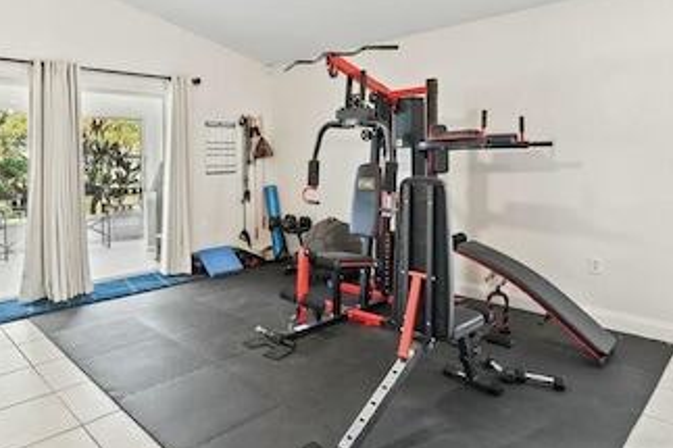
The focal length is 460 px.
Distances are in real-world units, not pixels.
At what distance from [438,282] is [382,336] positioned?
56.3 inches

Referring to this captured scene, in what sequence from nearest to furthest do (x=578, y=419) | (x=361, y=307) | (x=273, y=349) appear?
(x=578, y=419) < (x=273, y=349) < (x=361, y=307)

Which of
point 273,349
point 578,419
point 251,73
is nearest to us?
point 578,419

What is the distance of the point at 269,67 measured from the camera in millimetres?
6105

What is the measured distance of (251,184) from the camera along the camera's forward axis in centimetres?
609

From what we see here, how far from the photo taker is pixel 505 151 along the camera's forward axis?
4415mm

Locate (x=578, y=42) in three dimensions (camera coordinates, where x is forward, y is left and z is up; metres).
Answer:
(3.94, -1.88, 1.50)

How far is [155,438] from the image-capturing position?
231 cm

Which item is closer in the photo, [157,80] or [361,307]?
[361,307]

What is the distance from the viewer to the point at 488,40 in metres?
4.34

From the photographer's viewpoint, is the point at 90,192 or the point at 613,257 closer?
the point at 613,257

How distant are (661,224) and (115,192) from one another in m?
5.24

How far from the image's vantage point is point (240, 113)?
5.85 metres

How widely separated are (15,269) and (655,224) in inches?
238

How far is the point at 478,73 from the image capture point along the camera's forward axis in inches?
174

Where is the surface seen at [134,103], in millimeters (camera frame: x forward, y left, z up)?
(5048, 2461, 1461)

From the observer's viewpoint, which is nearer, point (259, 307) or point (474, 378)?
point (474, 378)

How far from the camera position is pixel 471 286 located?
16.0 feet

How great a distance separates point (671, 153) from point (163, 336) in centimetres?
398

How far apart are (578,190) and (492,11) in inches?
66.7

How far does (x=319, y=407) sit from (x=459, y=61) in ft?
11.1

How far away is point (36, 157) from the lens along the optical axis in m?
3.85

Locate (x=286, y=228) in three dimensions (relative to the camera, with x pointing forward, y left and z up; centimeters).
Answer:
(570, 69, -1)
